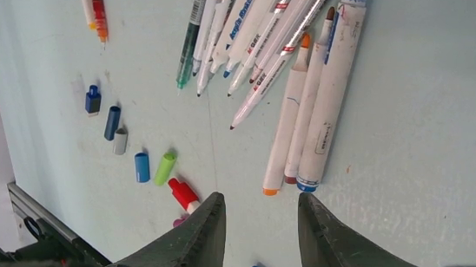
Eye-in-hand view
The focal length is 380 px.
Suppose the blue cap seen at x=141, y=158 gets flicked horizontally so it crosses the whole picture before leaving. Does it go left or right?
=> Right.
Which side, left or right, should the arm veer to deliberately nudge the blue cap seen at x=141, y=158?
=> Left.
